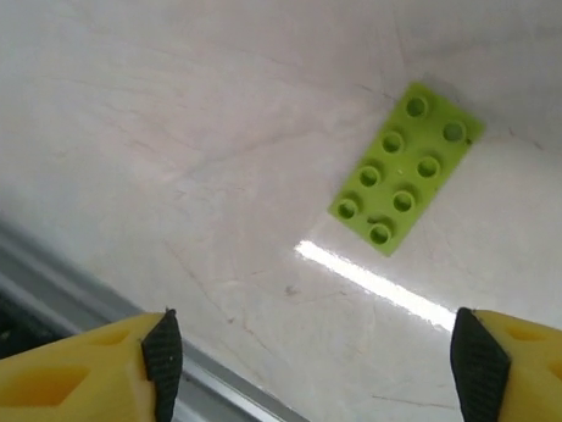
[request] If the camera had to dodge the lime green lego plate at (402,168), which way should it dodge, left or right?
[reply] left
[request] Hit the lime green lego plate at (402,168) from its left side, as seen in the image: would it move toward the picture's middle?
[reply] no
